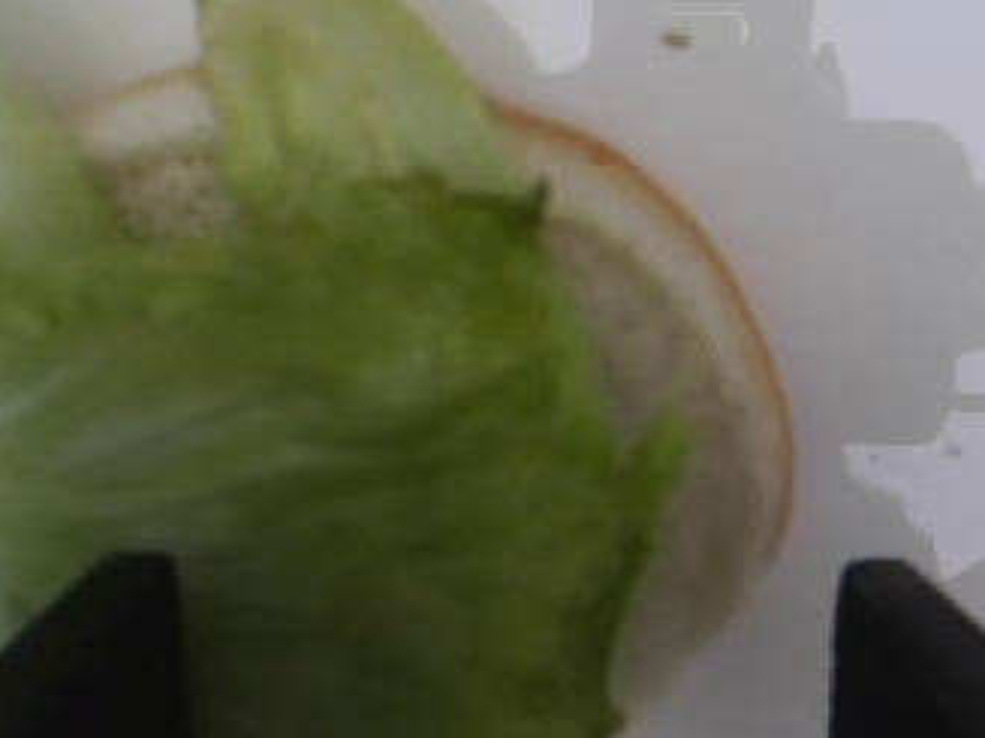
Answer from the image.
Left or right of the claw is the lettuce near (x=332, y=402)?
Left

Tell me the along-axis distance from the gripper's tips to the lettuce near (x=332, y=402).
1.1 cm

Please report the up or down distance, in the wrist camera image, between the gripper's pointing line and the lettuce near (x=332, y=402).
1.9 cm up

